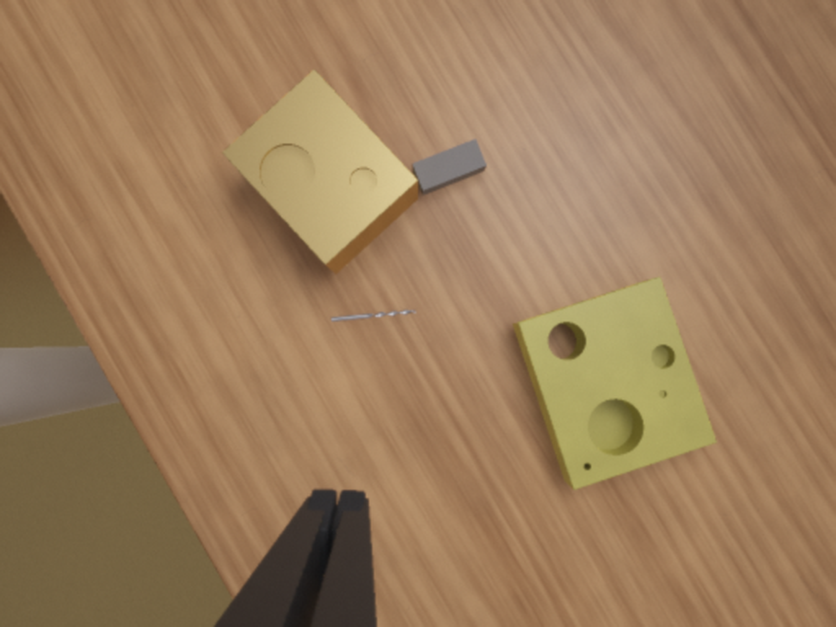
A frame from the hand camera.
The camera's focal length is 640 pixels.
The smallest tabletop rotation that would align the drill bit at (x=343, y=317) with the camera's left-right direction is 6°.
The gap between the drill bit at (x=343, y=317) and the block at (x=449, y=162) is 8.5 cm.
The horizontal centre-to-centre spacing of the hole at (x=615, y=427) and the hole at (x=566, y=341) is 6.9 cm.
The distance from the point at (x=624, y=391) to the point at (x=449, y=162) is 20.4 cm.
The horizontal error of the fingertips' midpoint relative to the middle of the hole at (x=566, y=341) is 13.4 cm.
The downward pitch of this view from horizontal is 88°.
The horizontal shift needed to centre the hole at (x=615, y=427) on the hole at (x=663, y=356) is 5.9 cm.
